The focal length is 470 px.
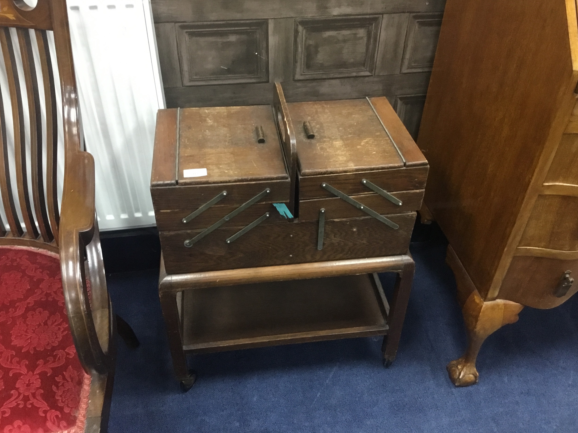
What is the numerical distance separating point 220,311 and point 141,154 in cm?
46

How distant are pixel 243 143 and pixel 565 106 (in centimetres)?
58

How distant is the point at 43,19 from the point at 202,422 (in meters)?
0.96

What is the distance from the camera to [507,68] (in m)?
0.93

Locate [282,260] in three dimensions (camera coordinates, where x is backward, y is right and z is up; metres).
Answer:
(-1.00, -0.01, -0.09)

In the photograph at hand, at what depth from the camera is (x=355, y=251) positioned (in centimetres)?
101

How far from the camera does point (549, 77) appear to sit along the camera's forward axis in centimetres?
80

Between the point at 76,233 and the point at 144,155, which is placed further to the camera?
the point at 144,155

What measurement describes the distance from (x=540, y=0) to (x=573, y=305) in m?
1.04

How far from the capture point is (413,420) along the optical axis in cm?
117

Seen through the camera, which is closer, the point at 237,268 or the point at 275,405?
the point at 237,268

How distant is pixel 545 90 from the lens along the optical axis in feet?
2.67

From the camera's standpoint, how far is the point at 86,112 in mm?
1118

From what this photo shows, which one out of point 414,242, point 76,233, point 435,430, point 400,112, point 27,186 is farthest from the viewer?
point 414,242

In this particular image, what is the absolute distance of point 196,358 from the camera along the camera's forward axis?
1303 millimetres

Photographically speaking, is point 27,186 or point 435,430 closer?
point 27,186

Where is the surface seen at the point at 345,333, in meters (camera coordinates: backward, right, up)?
(-1.16, 0.14, -0.29)

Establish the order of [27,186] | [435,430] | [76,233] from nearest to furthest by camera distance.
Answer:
[76,233]
[27,186]
[435,430]

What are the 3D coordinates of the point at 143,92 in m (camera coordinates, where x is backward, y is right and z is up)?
(-1.11, -0.35, 0.29)

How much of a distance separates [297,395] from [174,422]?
0.31 meters

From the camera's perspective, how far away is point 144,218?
134 cm

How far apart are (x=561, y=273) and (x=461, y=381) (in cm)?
40

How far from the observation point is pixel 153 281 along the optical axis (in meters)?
1.52
